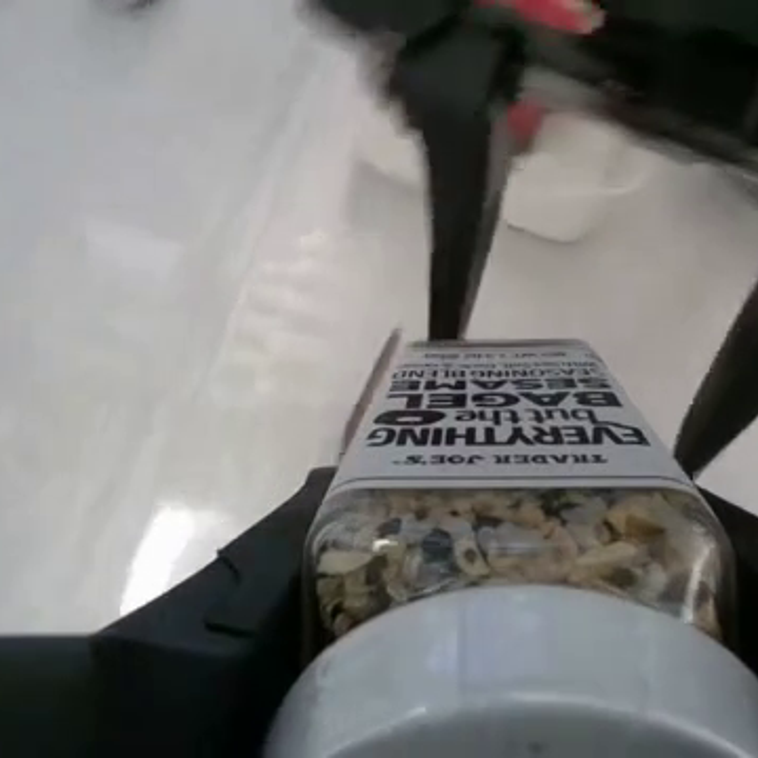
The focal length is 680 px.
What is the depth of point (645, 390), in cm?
47.9
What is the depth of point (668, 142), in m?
0.169
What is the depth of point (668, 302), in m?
0.503
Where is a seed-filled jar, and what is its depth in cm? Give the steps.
Position in the image: (510, 485)
Endpoints: (329, 489), (695, 489)
Size in the image = 695 - 329 = 366 px
Actual size ~ 4.2 cm
Depth = focal length * actual size / size in the image = 680 * 4.2 / 366 = 7.8 cm
